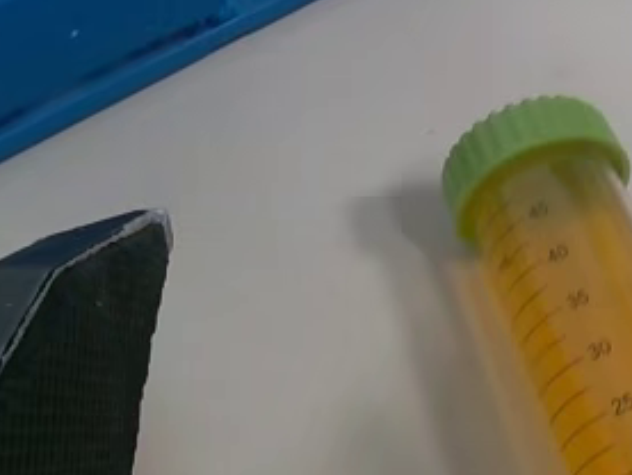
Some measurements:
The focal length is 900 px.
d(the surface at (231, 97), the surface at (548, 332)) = 100 millimeters
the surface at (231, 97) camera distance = 212 millimeters
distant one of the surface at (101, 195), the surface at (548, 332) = the surface at (101, 195)
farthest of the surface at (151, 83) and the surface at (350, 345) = the surface at (151, 83)
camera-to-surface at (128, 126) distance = 208 millimeters
